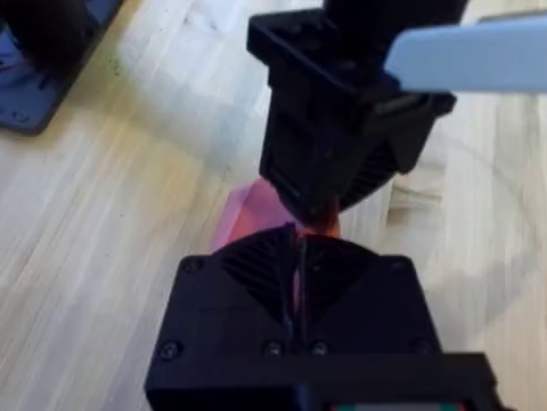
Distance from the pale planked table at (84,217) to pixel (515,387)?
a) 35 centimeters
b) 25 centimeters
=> a)
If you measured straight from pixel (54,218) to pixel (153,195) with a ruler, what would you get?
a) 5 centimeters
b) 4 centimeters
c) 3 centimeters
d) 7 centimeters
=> d)
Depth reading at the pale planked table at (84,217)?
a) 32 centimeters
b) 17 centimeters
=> a)
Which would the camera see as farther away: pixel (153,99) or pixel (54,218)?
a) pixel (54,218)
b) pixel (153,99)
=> b)
